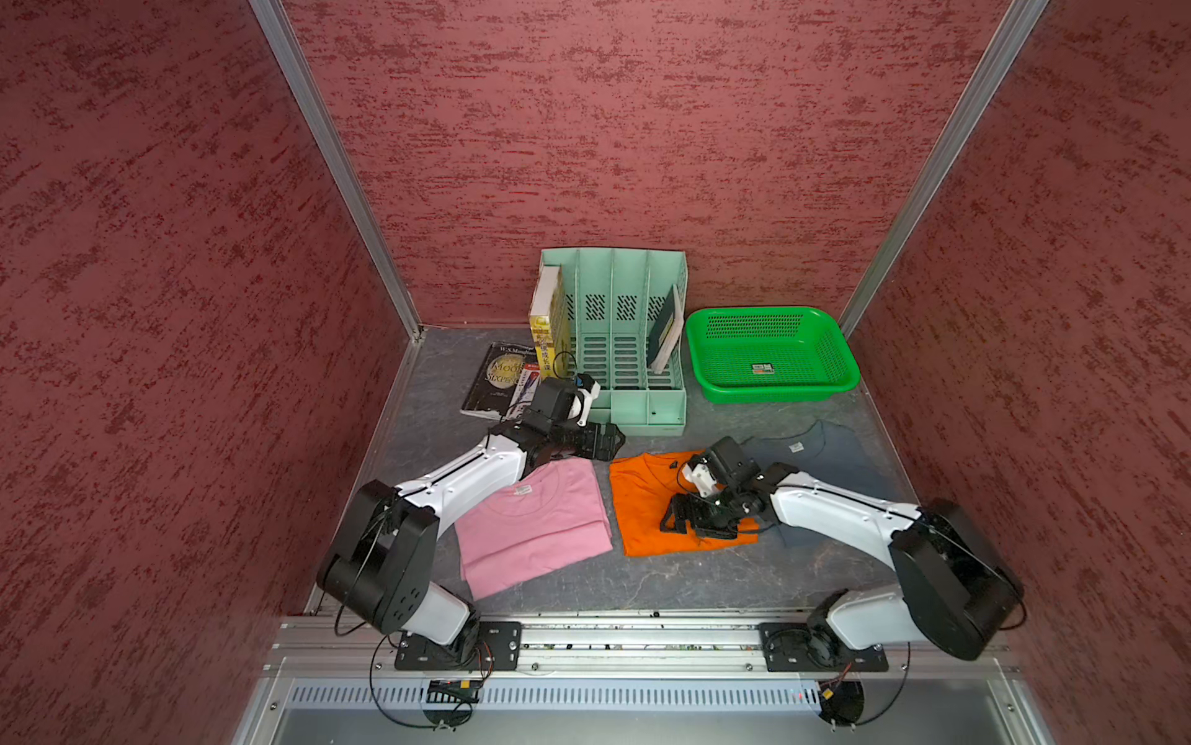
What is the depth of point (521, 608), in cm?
79.6
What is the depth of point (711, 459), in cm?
73.8
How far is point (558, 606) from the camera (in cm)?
79.8
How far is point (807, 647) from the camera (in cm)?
73.7
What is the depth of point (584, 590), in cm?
81.7
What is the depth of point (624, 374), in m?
1.14
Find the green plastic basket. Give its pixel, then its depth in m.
(737, 356), 1.171 m
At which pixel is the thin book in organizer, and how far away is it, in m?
(666, 334), 1.031 m
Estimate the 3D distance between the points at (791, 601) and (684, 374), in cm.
48.4
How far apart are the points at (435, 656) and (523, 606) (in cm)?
15.8
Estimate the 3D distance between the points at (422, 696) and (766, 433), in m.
0.82
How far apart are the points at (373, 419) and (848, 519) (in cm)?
100.9
